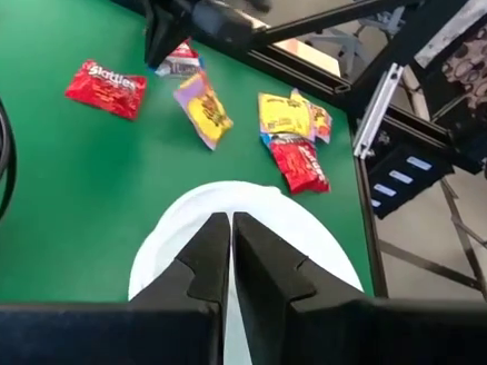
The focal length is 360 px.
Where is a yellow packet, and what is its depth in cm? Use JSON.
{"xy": [285, 118], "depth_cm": 50.6}
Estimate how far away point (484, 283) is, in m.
1.817
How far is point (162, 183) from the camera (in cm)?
37.9
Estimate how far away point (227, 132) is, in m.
0.466
